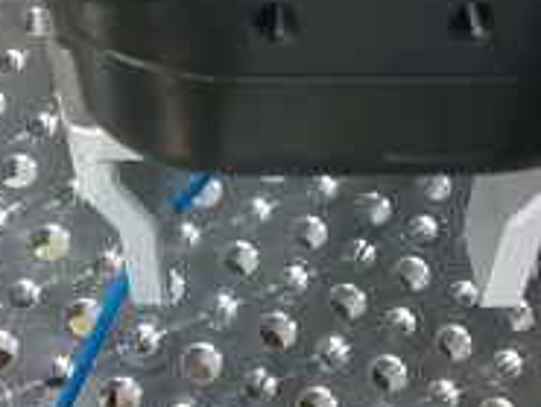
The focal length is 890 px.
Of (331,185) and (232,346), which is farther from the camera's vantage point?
(331,185)

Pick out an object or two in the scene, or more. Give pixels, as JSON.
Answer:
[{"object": "cable", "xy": [68, 402]}]

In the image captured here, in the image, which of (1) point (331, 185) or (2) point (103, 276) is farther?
(1) point (331, 185)

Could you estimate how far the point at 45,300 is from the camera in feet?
0.647

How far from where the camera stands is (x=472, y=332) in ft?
0.721

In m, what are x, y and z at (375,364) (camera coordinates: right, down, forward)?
(0.025, 0.038, 0.210)

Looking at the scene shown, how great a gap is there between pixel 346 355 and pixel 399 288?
2.4cm

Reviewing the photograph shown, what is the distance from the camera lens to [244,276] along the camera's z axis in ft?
0.696

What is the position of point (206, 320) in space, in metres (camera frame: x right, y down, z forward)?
(-0.015, 0.027, 0.204)

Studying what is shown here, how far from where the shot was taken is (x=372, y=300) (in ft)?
0.713

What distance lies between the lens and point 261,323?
0.681 ft

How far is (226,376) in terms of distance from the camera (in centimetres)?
19.9

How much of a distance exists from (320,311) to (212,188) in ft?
0.134

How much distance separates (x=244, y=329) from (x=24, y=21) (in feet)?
0.328

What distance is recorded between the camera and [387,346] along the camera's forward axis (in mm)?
212

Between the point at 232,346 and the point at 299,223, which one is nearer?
the point at 232,346

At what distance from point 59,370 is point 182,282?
0.035 m

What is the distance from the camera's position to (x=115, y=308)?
19.9 centimetres
